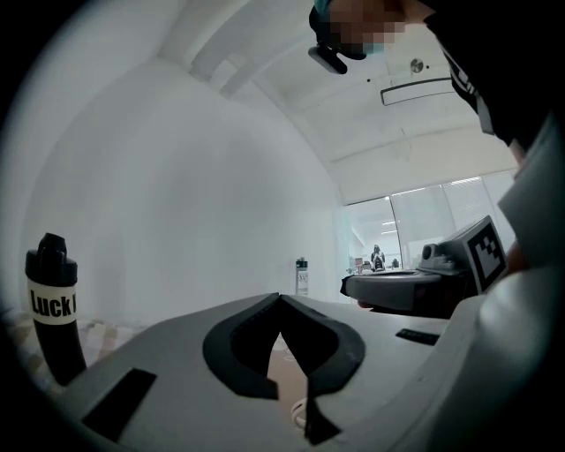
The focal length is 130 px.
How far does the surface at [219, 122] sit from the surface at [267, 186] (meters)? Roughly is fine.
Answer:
0.44 m
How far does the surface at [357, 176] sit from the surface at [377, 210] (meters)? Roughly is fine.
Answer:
0.81 m
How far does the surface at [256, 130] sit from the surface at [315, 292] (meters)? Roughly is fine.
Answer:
1.29 m
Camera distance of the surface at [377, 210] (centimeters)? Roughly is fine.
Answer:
237 cm
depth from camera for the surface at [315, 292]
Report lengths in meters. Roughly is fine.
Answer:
1.01 m
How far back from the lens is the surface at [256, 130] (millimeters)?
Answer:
771 mm
